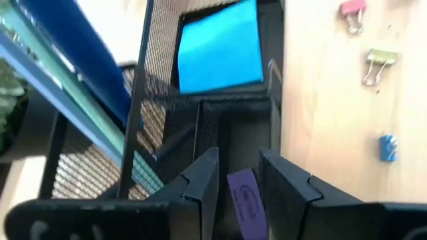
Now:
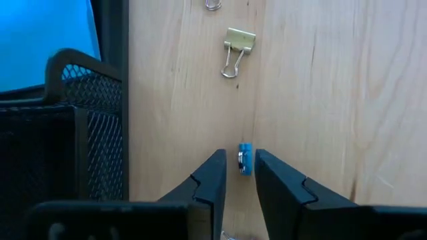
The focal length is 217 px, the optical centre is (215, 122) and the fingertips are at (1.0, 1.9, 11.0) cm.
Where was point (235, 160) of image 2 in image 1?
[376, 149]
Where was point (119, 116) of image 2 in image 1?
[278, 111]
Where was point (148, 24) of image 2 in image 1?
[299, 45]
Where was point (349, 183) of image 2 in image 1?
out of view
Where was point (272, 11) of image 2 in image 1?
[415, 32]
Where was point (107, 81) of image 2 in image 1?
[276, 84]
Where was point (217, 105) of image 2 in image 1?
[358, 106]
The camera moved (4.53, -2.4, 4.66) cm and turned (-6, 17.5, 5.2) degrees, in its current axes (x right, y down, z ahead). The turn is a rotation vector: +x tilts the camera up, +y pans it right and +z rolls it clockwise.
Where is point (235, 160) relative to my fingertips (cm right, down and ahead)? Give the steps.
Same point in image 1: (376, 149)
Lens distortion: small
Corrected for the turn = (376, 149) rotated by (6, -17.5, -5.2) degrees = (290, 114)
Parallax in x = 290 - 235 = 55 px
Pixels from centre = 290 - 215 = 75 px
Depth = (focal length * move right - pixels from centre * move ahead) / parallax = (217 * 4.53 - 75 * 4.66) / 55 = (983.01 - 349.5) / 55 = 633.51 / 55 = 11.5 cm
Right of the camera = (x - centre x) * depth / focal length = (235 - 215) * 11.5 / 217 = 1.1 cm
Down from the camera = (y - centre y) * depth / focal length = (160 - 122) * 11.5 / 217 = 2.0 cm
From the fingertips = (right, down, depth) - fingertips = (1.1, 2.0, 11.5) - (1.0, 1.9, 11.0) = (0.1, 0.1, 0.5) cm
If I closed now, would that point be between the fingertips? yes
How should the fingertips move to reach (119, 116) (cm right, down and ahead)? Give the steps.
Same point in image 1: (278, 111)
Lens distortion: small
Corrected for the turn = (278, 111) rotated by (6, -17.5, -5.2) degrees = (208, 86)
Parallax in x = 208 - 119 = 89 px
Pixels from centre = 208 - 215 = -7 px
Depth = (focal length * move right - pixels from centre * move ahead) / parallax = (217 * 4.53 - (-7) * 4.66) / 89 = (983.01 - (-32.62)) / 89 = 1015.63 / 89 = 11.4 cm
Right of the camera = (x - centre x) * depth / focal length = (119 - 215) * 11.4 / 217 = -5.0 cm
Down from the camera = (y - centre y) * depth / focal length = (116 - 122) * 11.4 / 217 = -0.3 cm
From the fingertips = (right, down, depth) - fingertips = (-5.0, -0.3, 11.4) - (1.0, 1.9, 11.0) = (-6.0, -2.2, 0.4) cm
If I closed now, would that point be between the fingertips? no
